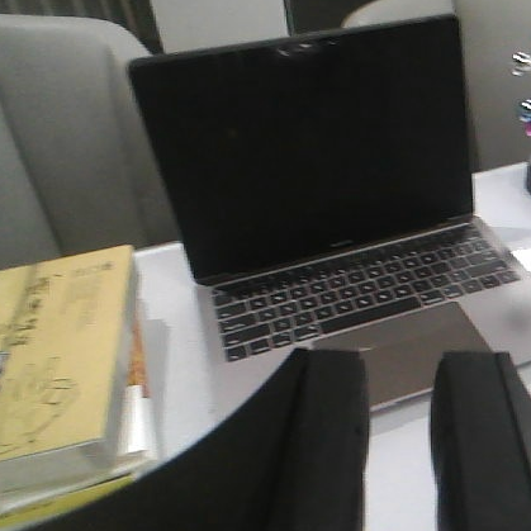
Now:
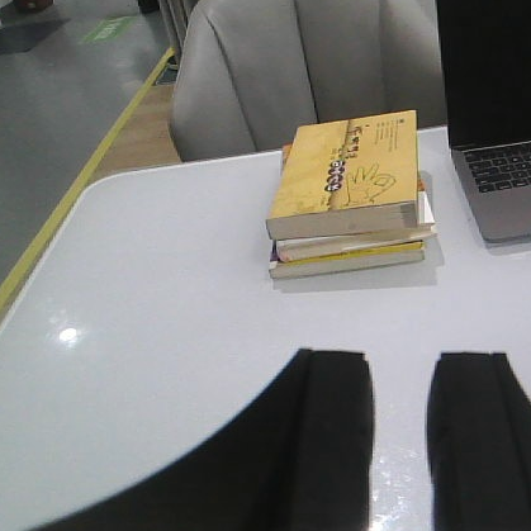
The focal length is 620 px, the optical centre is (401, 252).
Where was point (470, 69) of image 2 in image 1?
[207, 184]
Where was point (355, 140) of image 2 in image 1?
[35, 305]
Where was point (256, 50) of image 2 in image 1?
out of view
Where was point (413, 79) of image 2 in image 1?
hidden
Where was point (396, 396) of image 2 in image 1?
out of view
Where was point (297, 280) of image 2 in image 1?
out of view
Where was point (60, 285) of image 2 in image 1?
out of view
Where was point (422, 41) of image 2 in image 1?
hidden
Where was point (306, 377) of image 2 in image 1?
on the gripper
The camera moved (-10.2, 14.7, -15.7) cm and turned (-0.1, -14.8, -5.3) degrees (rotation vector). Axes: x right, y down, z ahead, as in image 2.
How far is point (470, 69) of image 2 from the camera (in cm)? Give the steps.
Same point in image 1: (207, 184)
Lens distortion: small
Corrected for the turn = (207, 184) rotated by (0.1, 14.8, 5.3) degrees = (380, 176)
Shift in y = 176 - 69 = 107 px
Pixels from centre = 176 - 252 = -76 px
Depth = (focal length * move down - pixels from centre * move ahead) / shift = (620 * 14.7 - (-76) * (-15.7)) / 107 = (9114 - 1193.2) / 107 = 7920.8 / 107 = 74.0 cm
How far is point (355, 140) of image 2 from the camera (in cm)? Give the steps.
Same point in image 1: (35, 305)
Lens distortion: small
Corrected for the turn = (35, 305) rotated by (0.1, 14.8, 5.3) degrees = (223, 275)
Shift in y = 275 - 140 = 135 px
Pixels from centre = 275 - 252 = 23 px
Depth = (focal length * move down - pixels from centre * move ahead) / shift = (620 * 14.7 - 23 * (-15.7)) / 135 = (9114 - (-361.1)) / 135 = 9475.1 / 135 = 70.2 cm
